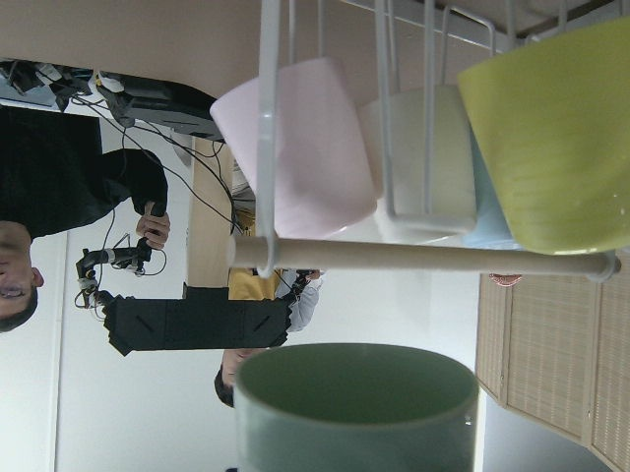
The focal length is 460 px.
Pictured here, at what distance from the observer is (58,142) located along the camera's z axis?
1.340 m

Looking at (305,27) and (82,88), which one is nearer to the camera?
(305,27)

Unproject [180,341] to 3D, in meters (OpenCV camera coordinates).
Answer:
(-0.322, 0.246, 1.093)

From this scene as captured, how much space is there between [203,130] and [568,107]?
0.516m

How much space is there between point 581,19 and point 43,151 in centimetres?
142.7

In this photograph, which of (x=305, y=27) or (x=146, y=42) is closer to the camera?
(x=305, y=27)

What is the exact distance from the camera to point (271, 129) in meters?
0.188

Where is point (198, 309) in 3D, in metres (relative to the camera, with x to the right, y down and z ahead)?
(-0.285, 0.172, 1.113)

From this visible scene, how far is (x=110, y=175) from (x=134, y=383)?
4.463ft

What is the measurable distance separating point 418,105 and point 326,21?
13.9cm

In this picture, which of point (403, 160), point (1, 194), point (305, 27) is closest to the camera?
point (403, 160)

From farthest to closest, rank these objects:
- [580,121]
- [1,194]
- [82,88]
1. [1,194]
2. [82,88]
3. [580,121]

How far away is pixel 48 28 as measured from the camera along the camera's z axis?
0.374 meters

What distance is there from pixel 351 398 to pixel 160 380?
246.1cm

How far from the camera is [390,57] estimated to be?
28.9cm

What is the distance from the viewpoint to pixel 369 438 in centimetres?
11.1

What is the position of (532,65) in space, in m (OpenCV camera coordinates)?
(0.079, -0.063, 0.167)

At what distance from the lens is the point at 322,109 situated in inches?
8.62

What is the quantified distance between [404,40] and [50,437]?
2577 mm

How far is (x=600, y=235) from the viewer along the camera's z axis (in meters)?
0.175

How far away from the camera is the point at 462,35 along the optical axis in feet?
1.053

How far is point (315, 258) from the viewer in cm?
19.3

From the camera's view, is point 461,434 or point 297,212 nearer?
point 461,434
